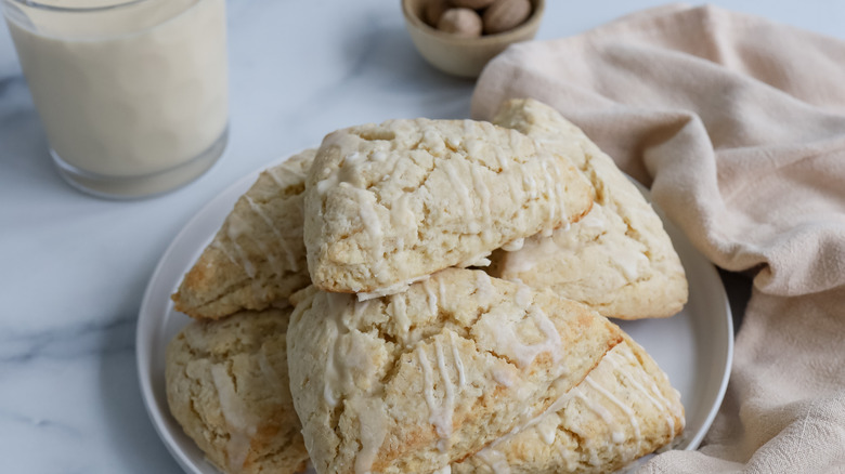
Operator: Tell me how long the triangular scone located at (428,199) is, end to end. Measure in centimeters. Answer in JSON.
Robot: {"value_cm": 10}
